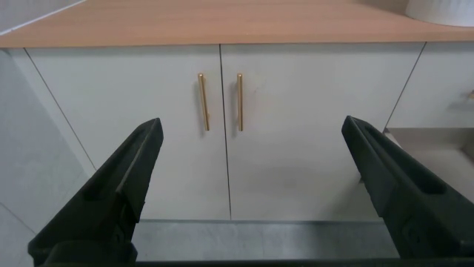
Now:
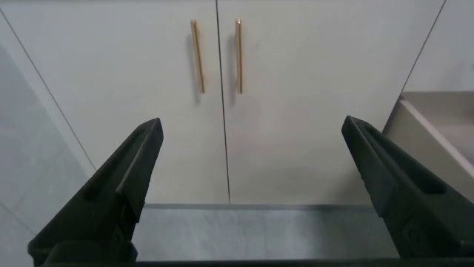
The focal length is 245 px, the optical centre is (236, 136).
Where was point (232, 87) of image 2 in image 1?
[234, 124]
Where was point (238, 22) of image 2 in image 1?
[239, 75]
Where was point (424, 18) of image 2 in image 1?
[403, 70]
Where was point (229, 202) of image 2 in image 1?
[229, 218]
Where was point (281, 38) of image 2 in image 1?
[278, 85]
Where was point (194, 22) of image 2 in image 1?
[201, 75]
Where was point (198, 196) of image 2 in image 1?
[201, 213]
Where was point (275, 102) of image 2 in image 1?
[273, 135]
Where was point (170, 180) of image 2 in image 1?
[176, 199]
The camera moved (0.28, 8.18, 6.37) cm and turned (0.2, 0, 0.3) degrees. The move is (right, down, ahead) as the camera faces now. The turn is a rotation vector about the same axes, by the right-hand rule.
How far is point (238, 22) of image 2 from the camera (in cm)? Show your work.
In image 1: (239, 75)
Lens distortion: small
Corrected for the turn = (239, 75) rotated by (-0.2, 0, -0.3) degrees = (239, 76)
Shift in y = 76 - 22 = 54 px
Pixels from centre = 76 - 136 = -60 px
Depth = (focal length · move down - pixels from centre · move ahead) / shift = (245 · 8.18 - (-60) · 6.37) / 54 = (2004.1 - (-382.2)) / 54 = 2386.3 / 54 = 44.2 cm
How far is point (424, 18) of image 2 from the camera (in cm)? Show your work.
In image 1: (403, 70)
Lens distortion: small
Corrected for the turn = (403, 70) rotated by (-0.2, 0, -0.3) degrees = (402, 70)
Shift in y = 70 - 18 = 52 px
Pixels from centre = 70 - 136 = -66 px
Depth = (focal length · move down - pixels from centre · move ahead) / shift = (245 · 8.18 - (-66) · 6.37) / 52 = (2004.1 - (-420.42)) / 52 = 2424.52 / 52 = 46.6 cm
